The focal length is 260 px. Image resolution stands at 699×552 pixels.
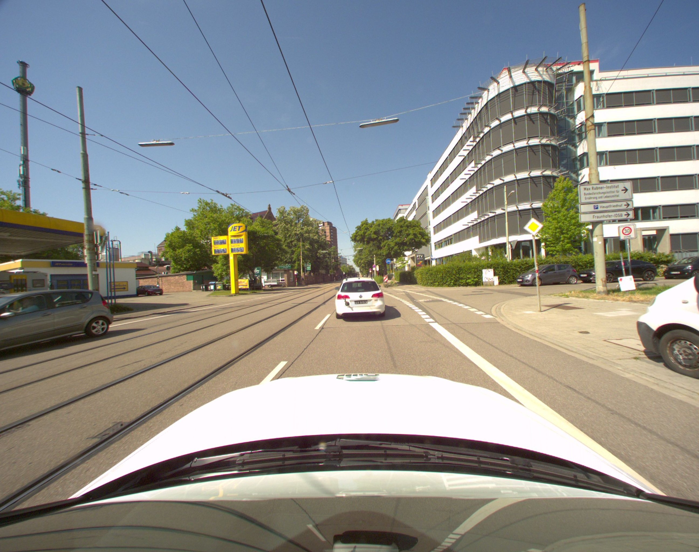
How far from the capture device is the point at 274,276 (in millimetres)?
51528

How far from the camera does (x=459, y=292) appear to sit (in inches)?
672

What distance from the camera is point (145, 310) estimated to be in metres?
17.1

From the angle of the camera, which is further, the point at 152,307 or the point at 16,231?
the point at 152,307

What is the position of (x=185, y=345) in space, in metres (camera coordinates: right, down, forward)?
(-4.13, 1.72, 6.40)

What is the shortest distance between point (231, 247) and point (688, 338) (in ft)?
105

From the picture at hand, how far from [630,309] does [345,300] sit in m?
6.13

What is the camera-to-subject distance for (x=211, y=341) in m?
6.79

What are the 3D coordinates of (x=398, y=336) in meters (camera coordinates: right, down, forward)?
(1.09, 1.51, 6.48)

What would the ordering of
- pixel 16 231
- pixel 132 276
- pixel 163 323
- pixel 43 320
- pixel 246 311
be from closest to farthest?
1. pixel 43 320
2. pixel 163 323
3. pixel 246 311
4. pixel 16 231
5. pixel 132 276

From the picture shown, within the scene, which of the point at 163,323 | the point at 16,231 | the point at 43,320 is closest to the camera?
the point at 43,320

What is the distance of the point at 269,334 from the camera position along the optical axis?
7240 mm

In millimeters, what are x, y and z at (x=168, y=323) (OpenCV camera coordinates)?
(-7778, 2006, 10953)

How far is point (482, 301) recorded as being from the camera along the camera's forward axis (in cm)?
1200

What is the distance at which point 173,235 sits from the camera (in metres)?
45.7

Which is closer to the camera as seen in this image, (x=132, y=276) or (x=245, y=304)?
(x=245, y=304)

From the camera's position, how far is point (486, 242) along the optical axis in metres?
30.5

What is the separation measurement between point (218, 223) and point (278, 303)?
130 feet

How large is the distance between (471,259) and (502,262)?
4.96 metres

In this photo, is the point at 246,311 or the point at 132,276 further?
the point at 132,276

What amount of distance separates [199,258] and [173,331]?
149 ft

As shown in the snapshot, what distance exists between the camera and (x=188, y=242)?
1874 inches

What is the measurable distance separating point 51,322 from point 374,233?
2804 cm
